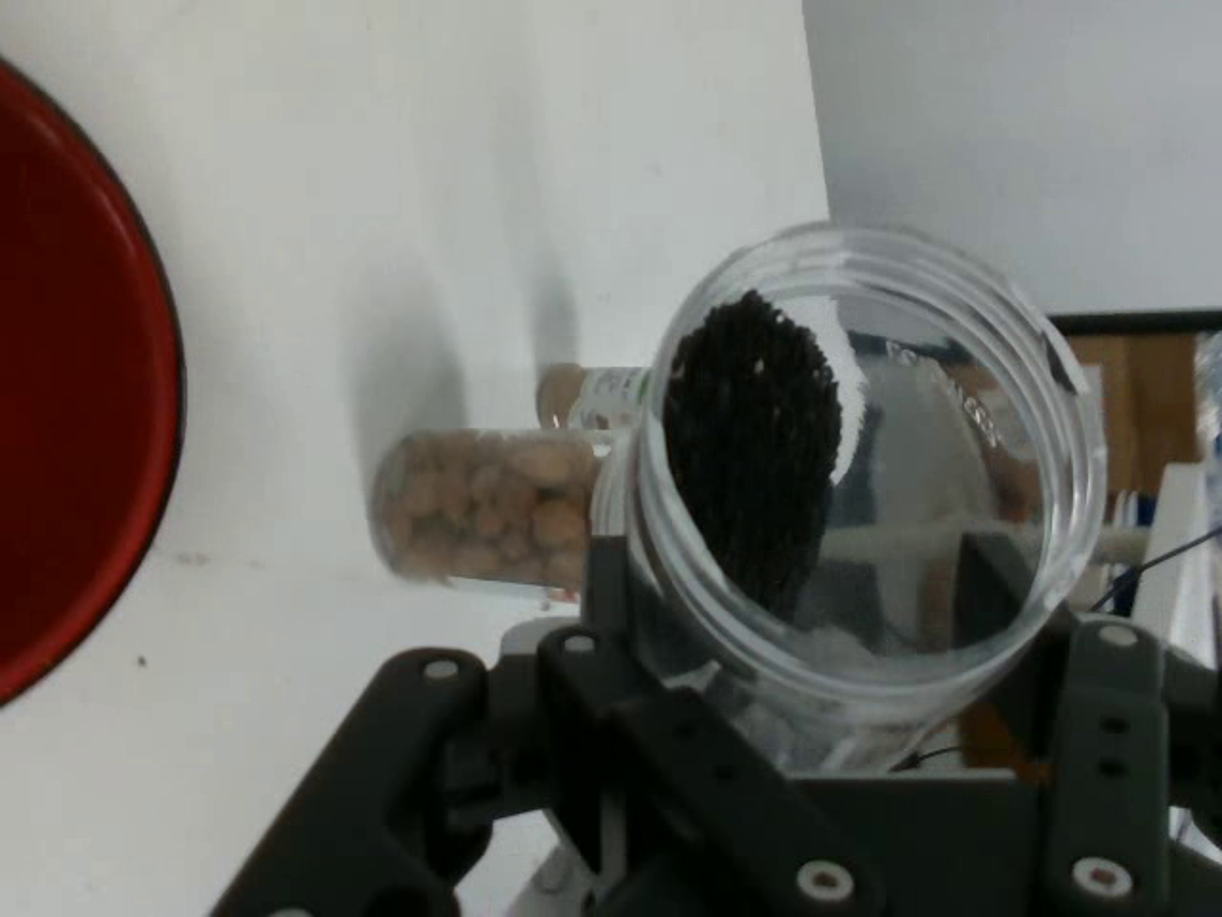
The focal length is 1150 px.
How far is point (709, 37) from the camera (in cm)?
65.5
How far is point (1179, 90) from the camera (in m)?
0.849
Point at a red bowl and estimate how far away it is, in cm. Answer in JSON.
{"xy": [77, 383], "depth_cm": 30.0}
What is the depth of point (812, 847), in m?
0.097
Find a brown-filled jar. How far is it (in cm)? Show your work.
Pixel: (478, 505)
Endpoints: (477, 579), (487, 432)
Size in pixels = sqrt((487 - 477)^2 + (579 - 432)^2) = 147 px
Physical size: about 5.5 cm
Distance = focal length * physical size / size in pixels = 1150 * 5.5 / 147 = 43.0 cm
